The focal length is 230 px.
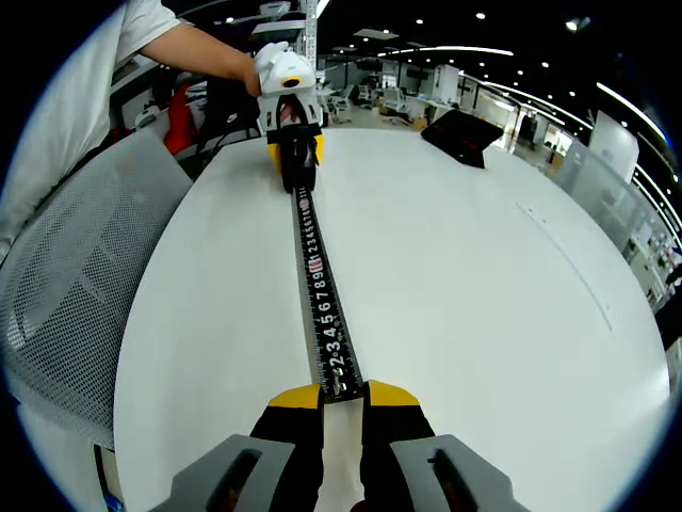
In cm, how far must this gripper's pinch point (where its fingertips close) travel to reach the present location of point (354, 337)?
3.2

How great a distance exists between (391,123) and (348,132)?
392.2cm

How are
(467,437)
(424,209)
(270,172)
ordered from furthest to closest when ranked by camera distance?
(270,172) → (424,209) → (467,437)

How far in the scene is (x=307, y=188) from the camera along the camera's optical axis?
0.265 meters

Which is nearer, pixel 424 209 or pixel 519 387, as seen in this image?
pixel 519 387

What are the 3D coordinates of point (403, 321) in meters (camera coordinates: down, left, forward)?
(0.038, -0.045, 0.163)

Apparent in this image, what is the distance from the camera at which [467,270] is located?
0.202 m

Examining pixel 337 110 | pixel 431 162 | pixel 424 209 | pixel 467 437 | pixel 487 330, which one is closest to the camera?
pixel 467 437

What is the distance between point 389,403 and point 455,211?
0.269 meters

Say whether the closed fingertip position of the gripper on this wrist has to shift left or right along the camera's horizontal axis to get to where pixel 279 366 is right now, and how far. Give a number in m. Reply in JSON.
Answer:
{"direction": "left", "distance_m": 0.046}

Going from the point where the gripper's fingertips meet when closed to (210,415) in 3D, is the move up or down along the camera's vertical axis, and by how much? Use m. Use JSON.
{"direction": "down", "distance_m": 0.033}

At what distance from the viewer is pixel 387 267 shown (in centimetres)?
19.9

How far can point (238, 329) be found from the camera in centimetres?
15.2

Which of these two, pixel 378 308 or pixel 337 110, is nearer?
pixel 378 308

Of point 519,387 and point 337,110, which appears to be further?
point 337,110

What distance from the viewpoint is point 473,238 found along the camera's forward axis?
0.779 feet

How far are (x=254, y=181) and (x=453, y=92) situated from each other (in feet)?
18.745

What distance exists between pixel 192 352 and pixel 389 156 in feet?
1.435

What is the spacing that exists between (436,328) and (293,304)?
0.366ft

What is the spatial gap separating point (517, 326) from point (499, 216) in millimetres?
201

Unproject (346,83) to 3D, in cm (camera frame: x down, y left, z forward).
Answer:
(-441.4, -7.6, 396.3)

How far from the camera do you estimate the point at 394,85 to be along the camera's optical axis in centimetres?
387.6

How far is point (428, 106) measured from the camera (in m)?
3.385

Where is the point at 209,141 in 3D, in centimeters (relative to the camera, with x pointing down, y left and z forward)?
(-63.5, 65.4, 82.5)

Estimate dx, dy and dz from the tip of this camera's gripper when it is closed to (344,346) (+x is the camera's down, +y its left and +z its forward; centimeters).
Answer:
(-1.8, 0.3, 0.3)

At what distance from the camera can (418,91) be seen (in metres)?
3.933

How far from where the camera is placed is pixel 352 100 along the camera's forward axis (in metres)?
4.098
